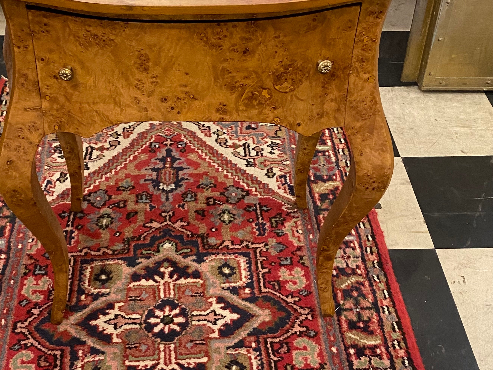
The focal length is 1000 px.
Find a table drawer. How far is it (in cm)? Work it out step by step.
Location: (192, 69)
Endpoints: (40, 71), (350, 64)
Size in pixels = sqrt((350 - 40)**2 + (71 - 64)**2) = 310 px
Physical size ~ 51.1 cm
Depth = focal length * physical size / size in pixels = 1000 * 51.1 / 310 = 164.8 cm
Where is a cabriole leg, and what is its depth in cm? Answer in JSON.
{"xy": [360, 146], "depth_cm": 168.8}
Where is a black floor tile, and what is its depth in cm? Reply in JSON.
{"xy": [432, 311], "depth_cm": 198.2}
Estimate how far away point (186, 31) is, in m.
1.59
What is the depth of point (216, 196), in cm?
223.9
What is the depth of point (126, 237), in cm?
213.4
